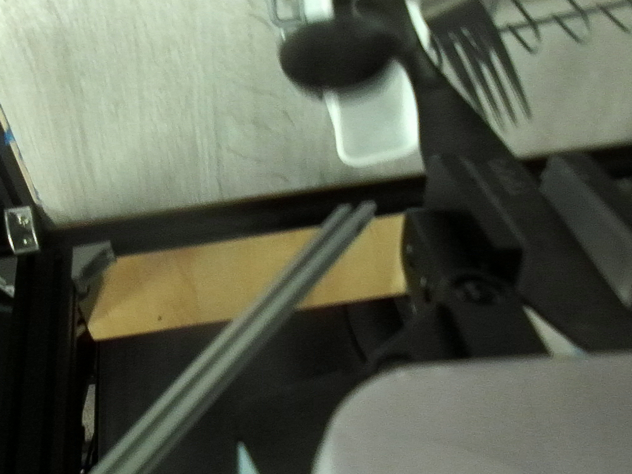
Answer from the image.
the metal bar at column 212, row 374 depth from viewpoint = 42 cm
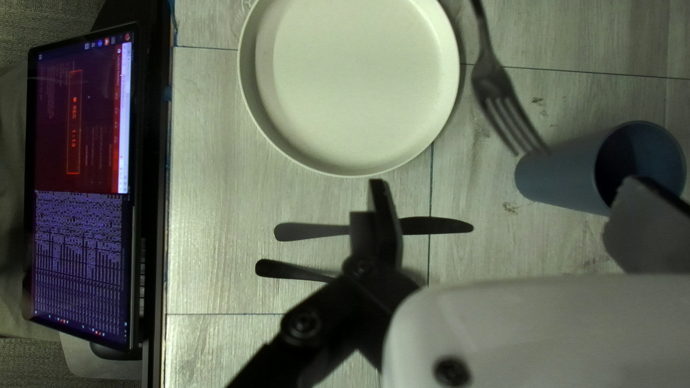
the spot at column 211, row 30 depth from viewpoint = 45 cm
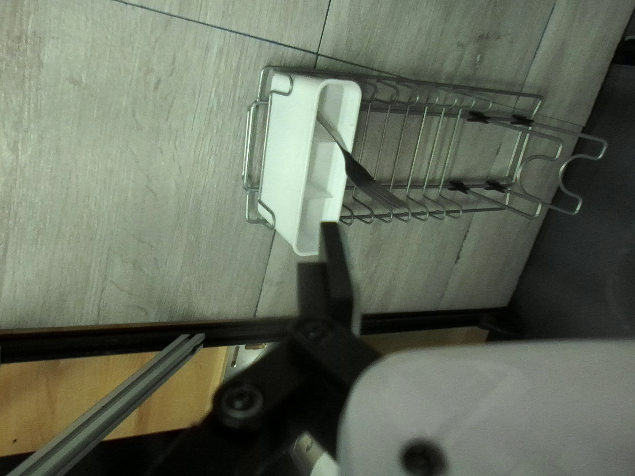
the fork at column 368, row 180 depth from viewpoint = 41 cm
